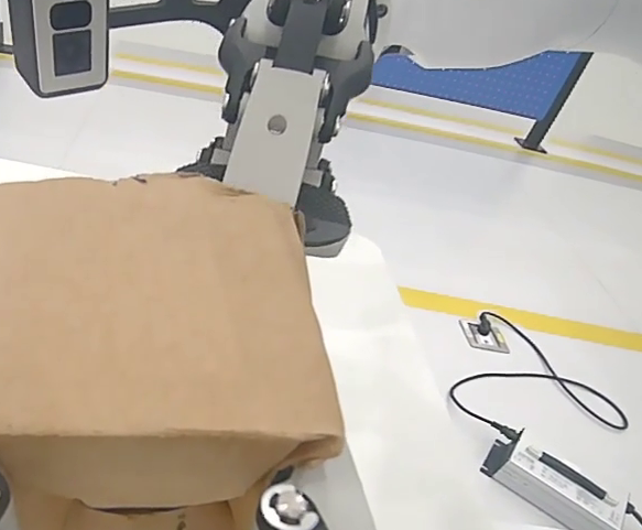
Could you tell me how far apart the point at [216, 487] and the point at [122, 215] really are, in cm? 6.6 cm
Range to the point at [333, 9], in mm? 184 mm
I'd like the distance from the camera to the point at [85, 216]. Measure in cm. 11.7 cm
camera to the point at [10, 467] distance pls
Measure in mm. 82 mm
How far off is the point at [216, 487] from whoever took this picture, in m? 0.101 m
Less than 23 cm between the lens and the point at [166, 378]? yes
